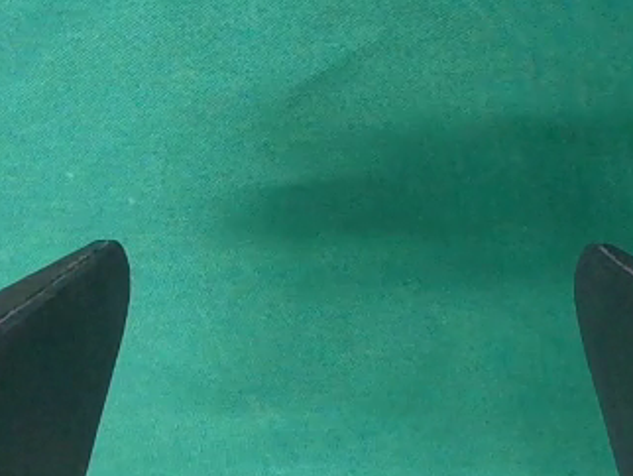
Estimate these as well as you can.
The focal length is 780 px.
Prompt: Let me know the depth of the spot at [12, 162].
Response: 20.3 cm

Prompt: How far off is the spot at [472, 101] from whoever took this picture?
Response: 17.4 cm

Prompt: What's the as-the-crow-flies distance from the spot at [209, 63] to the spot at [311, 296]?
Response: 6.3 cm

Prompt: The spot at [136, 126] — depth?
Response: 19.2 cm

Prompt: Need depth of the spot at [93, 398] from the camera.
Response: 13.6 cm

Prompt: Roughly how far is the spot at [136, 126] from the spot at [12, 162] in the actual scene?
Response: 3.6 cm

